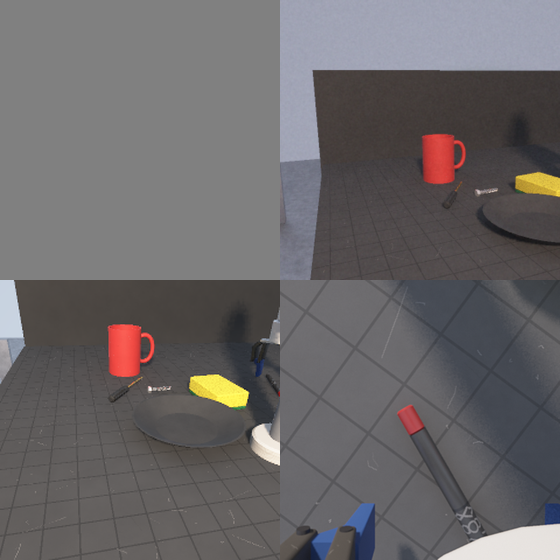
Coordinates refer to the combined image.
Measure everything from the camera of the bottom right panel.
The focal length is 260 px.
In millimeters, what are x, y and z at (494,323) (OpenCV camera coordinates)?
(41, -53, 142)

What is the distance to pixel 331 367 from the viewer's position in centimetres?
14.2

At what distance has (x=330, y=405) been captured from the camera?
143 mm

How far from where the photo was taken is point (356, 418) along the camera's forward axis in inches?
5.64

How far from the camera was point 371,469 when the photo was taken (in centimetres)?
14.4

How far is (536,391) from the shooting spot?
0.471 ft

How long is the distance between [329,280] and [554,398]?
0.141 meters

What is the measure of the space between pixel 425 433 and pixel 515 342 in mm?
71

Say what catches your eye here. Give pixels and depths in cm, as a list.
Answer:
- pen (441,474): 13.5 cm

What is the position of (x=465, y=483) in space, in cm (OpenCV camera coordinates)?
(2.6, 3.6, 14.5)

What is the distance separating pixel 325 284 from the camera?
0.462ft

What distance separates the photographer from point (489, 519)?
146 mm

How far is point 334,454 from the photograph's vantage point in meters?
0.144
